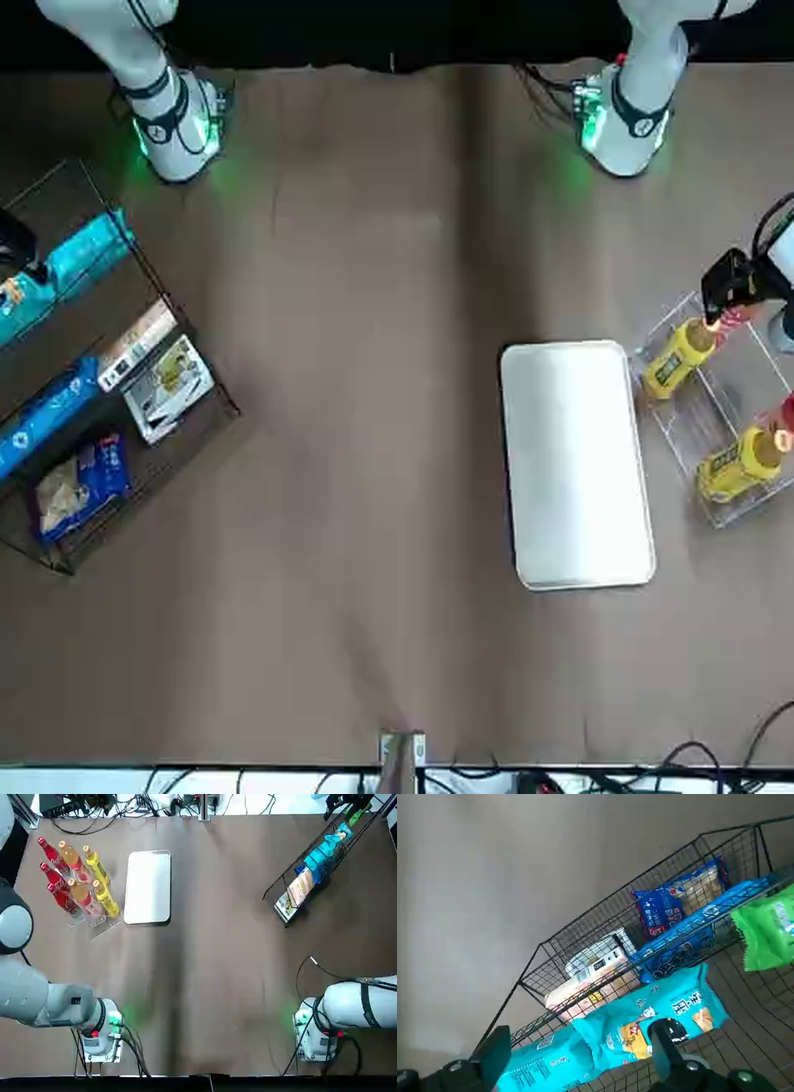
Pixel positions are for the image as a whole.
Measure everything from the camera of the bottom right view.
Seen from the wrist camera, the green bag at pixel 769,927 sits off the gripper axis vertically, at 2.5 inches up.
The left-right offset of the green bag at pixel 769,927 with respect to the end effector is 5.2 inches right.
